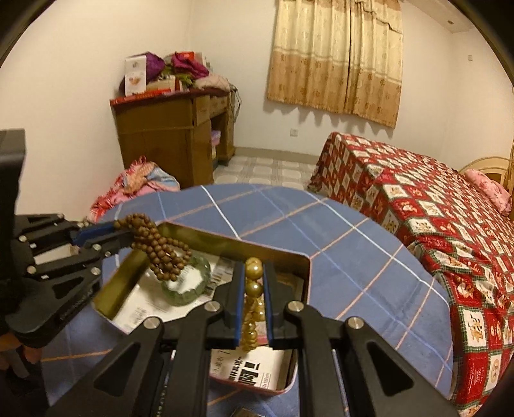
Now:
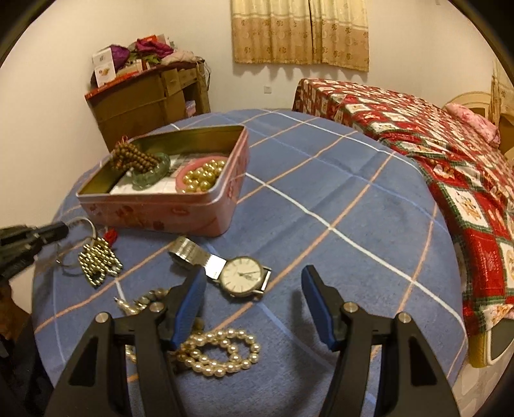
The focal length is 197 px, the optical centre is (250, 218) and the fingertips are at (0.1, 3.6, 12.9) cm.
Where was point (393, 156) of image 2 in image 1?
[432, 289]
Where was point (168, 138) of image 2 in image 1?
[208, 232]
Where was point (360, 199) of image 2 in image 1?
[397, 351]
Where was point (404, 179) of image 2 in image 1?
[436, 322]
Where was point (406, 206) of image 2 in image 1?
[429, 355]
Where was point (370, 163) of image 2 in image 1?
[411, 301]
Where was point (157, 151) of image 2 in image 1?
[188, 239]
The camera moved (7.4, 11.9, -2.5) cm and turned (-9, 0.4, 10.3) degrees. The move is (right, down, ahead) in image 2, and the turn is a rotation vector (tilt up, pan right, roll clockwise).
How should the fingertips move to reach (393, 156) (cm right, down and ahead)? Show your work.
Same point in image 1: (432, 289)
Lens distortion: too large to triangulate
Estimated depth ≈ 22.6 cm
Right of the camera ≈ 21.2 cm
Down from the camera ≈ -9.3 cm
Offset = (right, down, depth) - fingertips = (21.2, -9.3, 22.6) - (0.1, 3.6, 12.9) = (21.1, -12.9, 9.7) cm
Is that point where the fingertips would close? no
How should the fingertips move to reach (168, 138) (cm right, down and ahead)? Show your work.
Same point in image 1: (208, 232)
Lens distortion: too large to triangulate
Estimated depth ≈ 26.6 cm
Right of the camera ≈ -12.7 cm
Down from the camera ≈ -12.3 cm
Offset = (right, down, depth) - fingertips = (-12.7, -12.3, 26.6) - (0.1, 3.6, 12.9) = (-12.8, -15.9, 13.7) cm
Is that point where the fingertips would close? no
